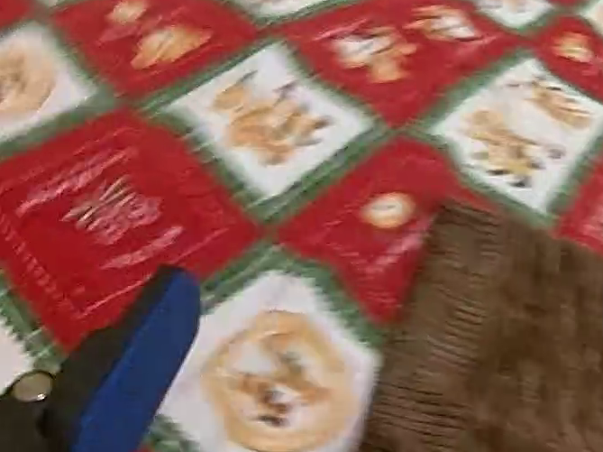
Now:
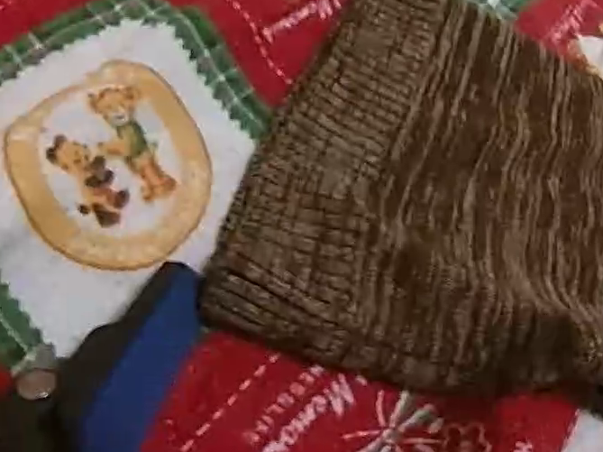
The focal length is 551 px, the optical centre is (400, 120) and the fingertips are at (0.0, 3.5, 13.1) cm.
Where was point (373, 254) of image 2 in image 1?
[469, 430]
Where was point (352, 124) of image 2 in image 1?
[445, 336]
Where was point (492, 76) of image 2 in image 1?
[545, 281]
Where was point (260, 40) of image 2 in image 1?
[369, 277]
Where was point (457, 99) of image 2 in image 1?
[519, 304]
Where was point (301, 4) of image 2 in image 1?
[393, 242]
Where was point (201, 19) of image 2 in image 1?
[325, 266]
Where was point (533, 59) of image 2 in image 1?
[575, 261]
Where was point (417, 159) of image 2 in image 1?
[495, 356]
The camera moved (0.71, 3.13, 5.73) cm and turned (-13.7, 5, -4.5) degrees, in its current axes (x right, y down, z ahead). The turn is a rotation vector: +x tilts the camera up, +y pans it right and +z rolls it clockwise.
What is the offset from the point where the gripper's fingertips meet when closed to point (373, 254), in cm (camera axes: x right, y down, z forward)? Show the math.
In image 1: (469, 430)
Lens distortion: too large to triangulate
Depth by eye ~ 12.3 cm
Right of the camera = (x - centre x) * depth / focal length = (373 - 400) * 12.3 / 551 = -0.6 cm
Down from the camera = (y - centre y) * depth / focal length = (254 - 120) * 12.3 / 551 = 3.0 cm
From the fingertips = (right, down, depth) - fingertips = (-0.6, 3.0, 12.3) - (0.0, 3.5, 13.1) = (-0.6, -0.5, -0.8) cm
Would the fingertips close on that exact spot? yes
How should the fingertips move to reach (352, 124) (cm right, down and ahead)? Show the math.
In image 1: (445, 336)
Lens distortion: too large to triangulate
Depth by eye ~ 14.3 cm
Right of the camera = (x - centre x) * depth / focal length = (352 - 400) * 14.3 / 551 = -1.2 cm
Down from the camera = (y - centre y) * depth / focal length = (124 - 120) * 14.3 / 551 = 0.1 cm
From the fingertips = (right, down, depth) - fingertips = (-1.2, 0.1, 14.3) - (0.0, 3.5, 13.1) = (-1.2, -3.4, 1.2) cm
Would the fingertips close on that exact spot? no
